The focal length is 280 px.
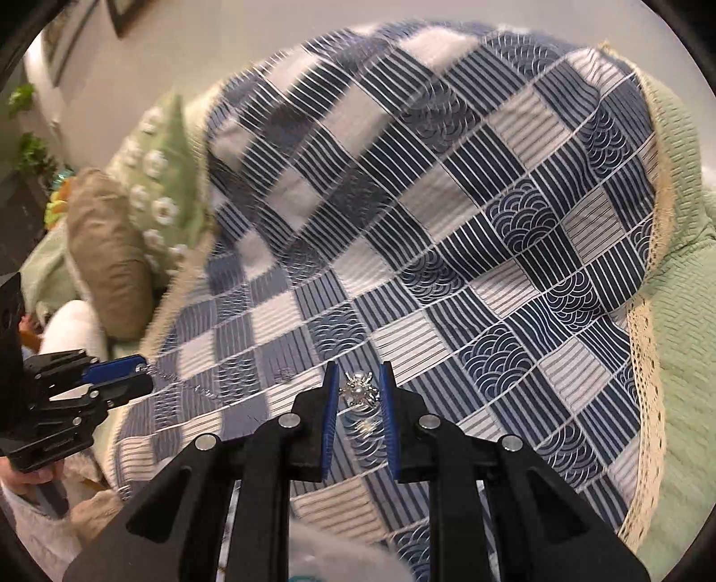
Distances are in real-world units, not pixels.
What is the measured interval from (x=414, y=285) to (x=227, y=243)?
1.155 feet

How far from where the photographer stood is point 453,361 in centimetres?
29.3

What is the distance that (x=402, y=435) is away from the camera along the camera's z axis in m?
0.076

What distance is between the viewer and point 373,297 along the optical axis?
0.378 m

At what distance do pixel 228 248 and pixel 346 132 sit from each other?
0.316 meters

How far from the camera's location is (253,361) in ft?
1.174

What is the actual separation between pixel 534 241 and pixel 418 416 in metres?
0.293

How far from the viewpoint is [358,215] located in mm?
364

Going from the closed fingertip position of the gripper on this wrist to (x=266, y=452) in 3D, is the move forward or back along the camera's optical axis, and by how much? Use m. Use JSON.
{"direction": "back", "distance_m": 0.064}

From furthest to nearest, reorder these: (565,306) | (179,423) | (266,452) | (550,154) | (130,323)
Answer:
(130,323) > (179,423) > (565,306) > (550,154) > (266,452)

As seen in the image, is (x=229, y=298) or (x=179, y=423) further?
(x=229, y=298)

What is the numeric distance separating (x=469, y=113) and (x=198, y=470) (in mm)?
349

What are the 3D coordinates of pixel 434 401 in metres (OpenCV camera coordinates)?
(0.083, 0.109, 0.270)

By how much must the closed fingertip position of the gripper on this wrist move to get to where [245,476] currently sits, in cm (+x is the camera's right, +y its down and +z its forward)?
(-2.9, 0.9, -7.4)

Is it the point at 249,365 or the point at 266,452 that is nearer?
the point at 266,452

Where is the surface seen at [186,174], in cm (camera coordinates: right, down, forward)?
(-28.8, -21.0, 36.8)

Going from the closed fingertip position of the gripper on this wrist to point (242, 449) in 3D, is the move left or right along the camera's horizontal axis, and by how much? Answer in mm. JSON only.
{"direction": "left", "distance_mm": 36}

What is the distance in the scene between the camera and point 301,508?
0.725 feet

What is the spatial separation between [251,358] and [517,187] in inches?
15.90

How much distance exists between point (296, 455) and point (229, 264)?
1.559 feet

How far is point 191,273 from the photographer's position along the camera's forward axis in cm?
42.2

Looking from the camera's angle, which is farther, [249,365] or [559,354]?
[249,365]

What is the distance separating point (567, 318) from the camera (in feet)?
0.878

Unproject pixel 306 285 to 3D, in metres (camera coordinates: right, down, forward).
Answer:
(-0.077, -0.020, 0.425)

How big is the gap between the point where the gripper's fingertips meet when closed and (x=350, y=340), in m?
0.216

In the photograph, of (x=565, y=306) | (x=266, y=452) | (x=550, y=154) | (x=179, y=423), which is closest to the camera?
(x=266, y=452)

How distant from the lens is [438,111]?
0.245 metres
